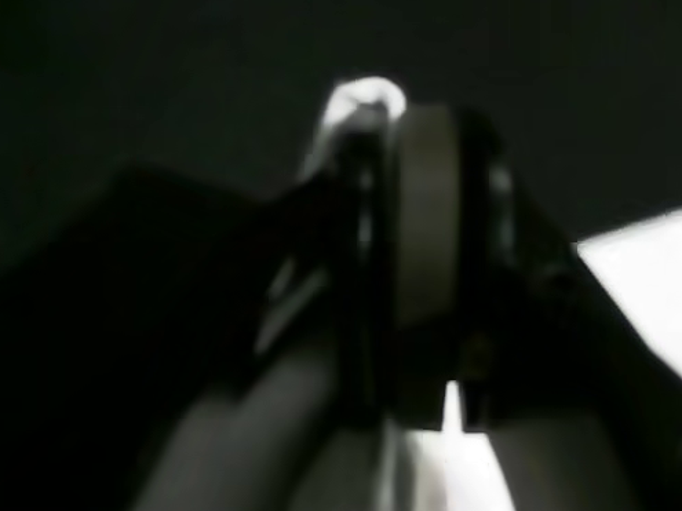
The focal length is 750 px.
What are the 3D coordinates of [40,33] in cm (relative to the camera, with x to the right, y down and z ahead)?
(-7.2, -5.4, 18.7)

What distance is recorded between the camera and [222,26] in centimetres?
19.6

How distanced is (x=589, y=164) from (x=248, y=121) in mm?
94

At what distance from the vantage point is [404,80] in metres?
0.201

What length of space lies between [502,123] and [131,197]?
9.9 centimetres

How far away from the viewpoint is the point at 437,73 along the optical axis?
20.4cm

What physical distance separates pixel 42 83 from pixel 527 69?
12.8 centimetres

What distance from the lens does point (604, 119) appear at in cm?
21.0

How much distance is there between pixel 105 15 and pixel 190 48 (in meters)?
0.022

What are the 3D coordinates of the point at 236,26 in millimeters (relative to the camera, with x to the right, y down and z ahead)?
(-27, -60, 197)

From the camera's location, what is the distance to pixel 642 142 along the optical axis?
0.688 feet

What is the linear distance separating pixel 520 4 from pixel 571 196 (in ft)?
0.203

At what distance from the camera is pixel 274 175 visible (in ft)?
0.612

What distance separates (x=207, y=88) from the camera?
190 mm

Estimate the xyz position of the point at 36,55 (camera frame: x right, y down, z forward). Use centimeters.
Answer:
(-7.2, -4.8, 18.5)

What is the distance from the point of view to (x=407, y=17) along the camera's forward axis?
0.208 meters

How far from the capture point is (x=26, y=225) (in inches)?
6.81
